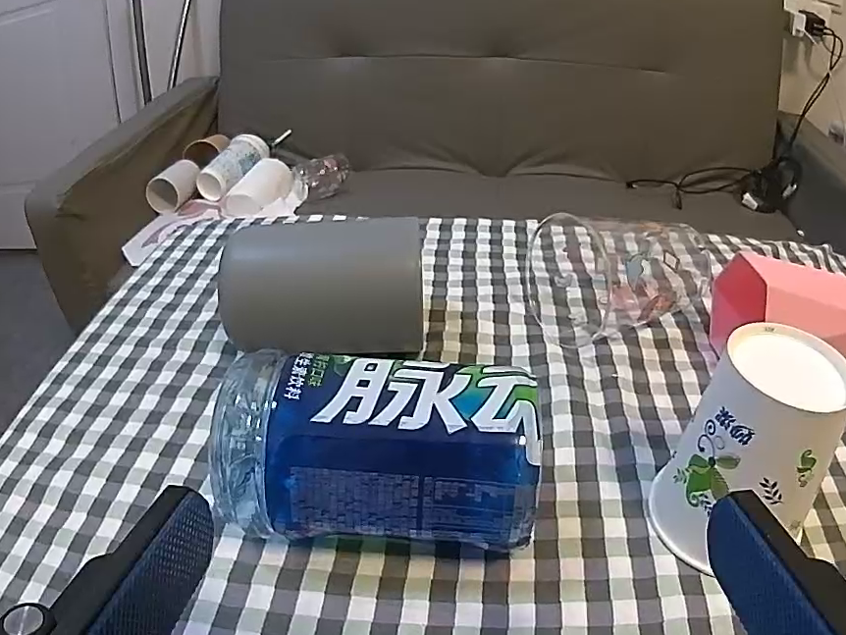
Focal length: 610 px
Which should a helper touch first if told to work through the objects from left to right in this photo, the white paper cup located at (756,450) or the blue-labelled bottle located at (383,455)?
(A) the blue-labelled bottle
(B) the white paper cup
=> (A)
To make the centring error on the white paper cup located at (756,450) worse, should the camera be rotated right or left?
(A) right
(B) left
=> (B)
Advising a photographer using on-camera flash on two matching objects: which risks being overexposed, the blue-labelled bottle located at (383,455) or the grey cup located at (324,284)?
(A) the grey cup
(B) the blue-labelled bottle
=> (B)
